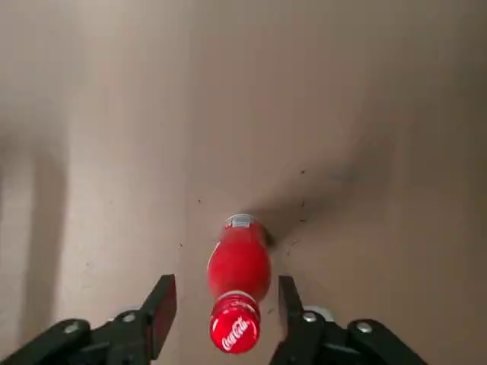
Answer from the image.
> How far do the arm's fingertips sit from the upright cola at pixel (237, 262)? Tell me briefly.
The upright cola at pixel (237, 262) sits 2.2 inches from the gripper's fingertips.
